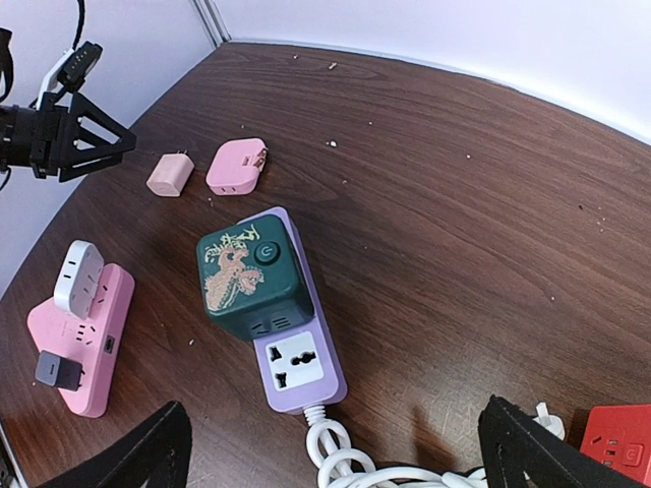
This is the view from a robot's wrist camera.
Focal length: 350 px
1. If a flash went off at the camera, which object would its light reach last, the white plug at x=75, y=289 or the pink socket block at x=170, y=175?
the pink socket block
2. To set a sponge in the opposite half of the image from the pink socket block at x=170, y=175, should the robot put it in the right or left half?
right
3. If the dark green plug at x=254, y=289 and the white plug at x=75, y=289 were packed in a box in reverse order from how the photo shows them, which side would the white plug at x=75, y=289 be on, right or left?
right
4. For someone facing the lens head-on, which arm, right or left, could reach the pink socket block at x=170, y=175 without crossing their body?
right
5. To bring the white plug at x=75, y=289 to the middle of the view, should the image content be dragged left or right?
right
